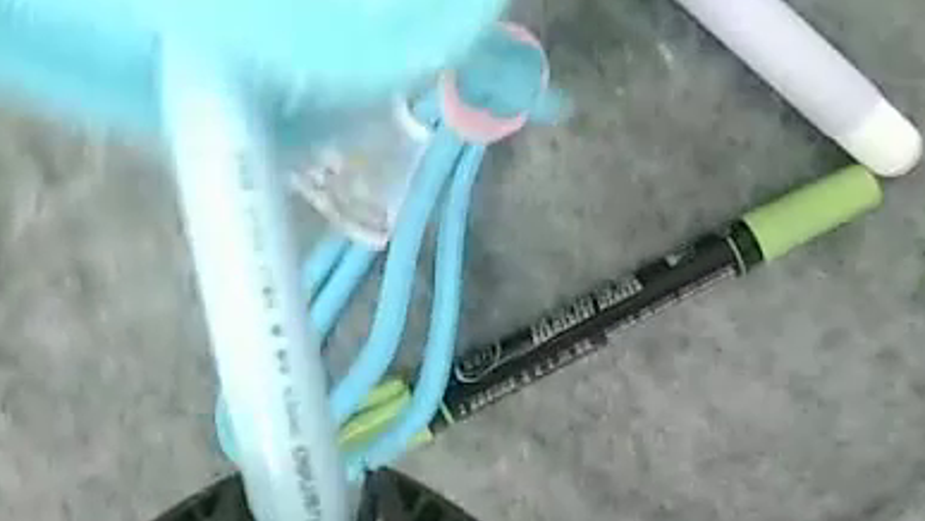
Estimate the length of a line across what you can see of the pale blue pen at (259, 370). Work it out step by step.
Real span ≈ 1.2 cm
Edge pixels: (218, 379), (319, 358)
Span in the image = √((319 − 218)² + (379 − 358)²) = 103 px
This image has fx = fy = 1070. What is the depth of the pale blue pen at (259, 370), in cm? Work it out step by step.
Distance from the camera = focal length × real span ÷ span in the image = 1070 × 1.2 ÷ 103 = 12.5 cm
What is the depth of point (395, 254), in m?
0.217
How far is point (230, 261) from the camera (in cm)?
11.8
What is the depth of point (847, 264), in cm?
22.3
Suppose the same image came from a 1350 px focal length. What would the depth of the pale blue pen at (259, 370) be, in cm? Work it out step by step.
Distance from the camera = focal length × real span ÷ span in the image = 1350 × 1.2 ÷ 103 = 15.7 cm
